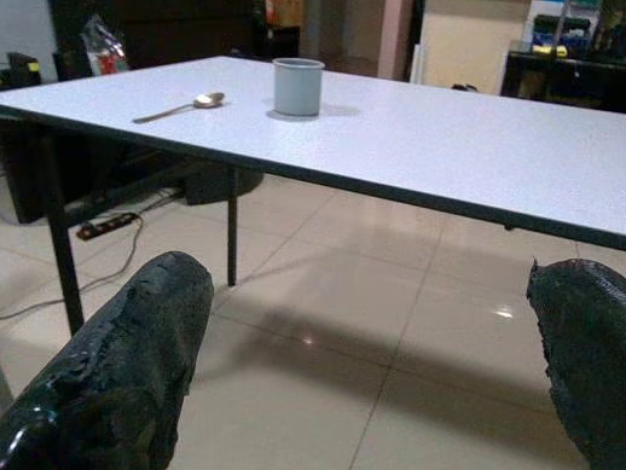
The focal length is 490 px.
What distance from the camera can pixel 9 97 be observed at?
0.79 metres

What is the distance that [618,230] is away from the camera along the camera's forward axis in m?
0.49

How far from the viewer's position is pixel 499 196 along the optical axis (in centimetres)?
55.5

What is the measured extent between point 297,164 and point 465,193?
19.9cm

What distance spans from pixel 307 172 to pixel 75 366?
1.732ft

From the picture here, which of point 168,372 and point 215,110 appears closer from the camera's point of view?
point 168,372

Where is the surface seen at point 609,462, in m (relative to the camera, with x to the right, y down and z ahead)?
(0.046, 0.035, 0.074)

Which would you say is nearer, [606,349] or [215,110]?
[606,349]

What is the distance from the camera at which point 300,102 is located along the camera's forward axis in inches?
30.31

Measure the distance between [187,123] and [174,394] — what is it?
26.70 inches

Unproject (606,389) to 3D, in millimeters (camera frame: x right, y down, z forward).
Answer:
(45, 24, 74)

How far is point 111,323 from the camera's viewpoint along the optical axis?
0.07 m

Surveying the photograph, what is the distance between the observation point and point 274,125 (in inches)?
29.19

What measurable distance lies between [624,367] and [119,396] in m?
0.07

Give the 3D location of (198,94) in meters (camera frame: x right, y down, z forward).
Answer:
(-0.197, -0.243, 0.867)

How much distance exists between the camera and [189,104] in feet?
2.60

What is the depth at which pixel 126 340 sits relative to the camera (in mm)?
70

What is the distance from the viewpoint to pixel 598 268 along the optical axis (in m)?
0.08
